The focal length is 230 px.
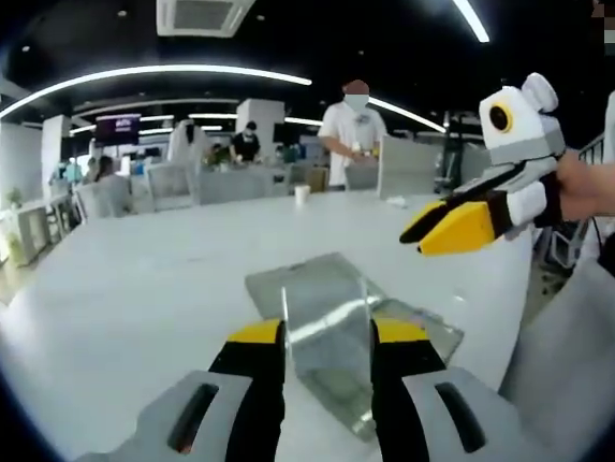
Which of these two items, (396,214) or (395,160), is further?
(395,160)

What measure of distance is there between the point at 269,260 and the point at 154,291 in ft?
0.869

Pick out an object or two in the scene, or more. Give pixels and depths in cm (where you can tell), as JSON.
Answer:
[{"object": "white table", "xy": [131, 284], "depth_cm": 35.9}, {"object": "clear divider", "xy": [330, 333]}, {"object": "fixture", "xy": [313, 279]}]

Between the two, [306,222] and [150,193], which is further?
[150,193]

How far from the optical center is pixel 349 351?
97mm

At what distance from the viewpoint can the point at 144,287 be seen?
0.356m

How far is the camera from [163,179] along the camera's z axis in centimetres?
160.6

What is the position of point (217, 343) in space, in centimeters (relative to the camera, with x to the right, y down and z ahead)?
(-12.1, 14.8, 26.0)

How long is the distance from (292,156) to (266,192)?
279.7 centimetres

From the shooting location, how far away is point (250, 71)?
2.940 meters

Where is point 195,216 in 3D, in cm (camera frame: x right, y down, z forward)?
(-46.6, -5.6, 87.3)

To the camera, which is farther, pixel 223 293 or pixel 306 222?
pixel 306 222

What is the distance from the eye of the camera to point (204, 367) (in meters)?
0.217

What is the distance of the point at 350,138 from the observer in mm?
1562

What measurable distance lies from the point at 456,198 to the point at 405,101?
5389 millimetres

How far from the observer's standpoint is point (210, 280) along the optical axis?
16.19 inches

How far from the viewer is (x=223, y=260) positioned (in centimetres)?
50.0

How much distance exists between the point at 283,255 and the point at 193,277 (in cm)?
21.7
